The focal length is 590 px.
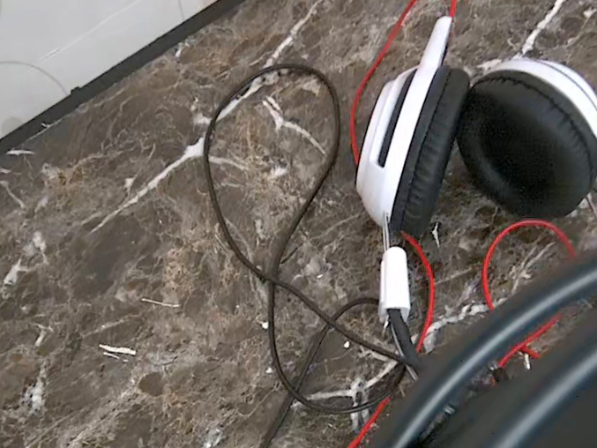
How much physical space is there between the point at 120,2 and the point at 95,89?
0.068 metres

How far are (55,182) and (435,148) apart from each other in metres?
0.291

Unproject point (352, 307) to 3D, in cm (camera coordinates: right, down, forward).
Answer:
(3.7, 5.5, 39.7)

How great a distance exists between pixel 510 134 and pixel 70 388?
32.3 centimetres

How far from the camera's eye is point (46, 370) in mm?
398

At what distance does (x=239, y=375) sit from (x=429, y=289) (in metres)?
0.140

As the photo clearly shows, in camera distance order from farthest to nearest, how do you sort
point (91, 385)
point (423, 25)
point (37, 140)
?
point (423, 25)
point (37, 140)
point (91, 385)

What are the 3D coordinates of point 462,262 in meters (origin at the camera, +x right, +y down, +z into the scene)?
(0.116, 0.027, 0.417)

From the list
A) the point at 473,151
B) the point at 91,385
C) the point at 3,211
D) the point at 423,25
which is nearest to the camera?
the point at 91,385

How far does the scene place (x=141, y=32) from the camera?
1.821ft

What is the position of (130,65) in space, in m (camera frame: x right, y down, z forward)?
(-0.142, -0.120, 0.541)

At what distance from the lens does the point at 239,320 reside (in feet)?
1.333

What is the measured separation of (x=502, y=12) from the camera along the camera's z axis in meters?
0.525

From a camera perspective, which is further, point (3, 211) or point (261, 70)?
point (261, 70)

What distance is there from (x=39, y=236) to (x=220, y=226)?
5.33 inches

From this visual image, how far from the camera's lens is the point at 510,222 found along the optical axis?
42.8 cm

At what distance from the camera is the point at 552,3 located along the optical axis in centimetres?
52.7

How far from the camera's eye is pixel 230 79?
51.0 cm

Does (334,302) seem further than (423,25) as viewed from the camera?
No

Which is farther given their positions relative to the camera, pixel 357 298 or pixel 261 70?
pixel 261 70

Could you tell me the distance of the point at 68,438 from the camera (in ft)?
1.226

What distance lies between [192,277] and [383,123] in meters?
0.165

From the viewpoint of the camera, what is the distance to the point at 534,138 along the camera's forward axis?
1.177ft
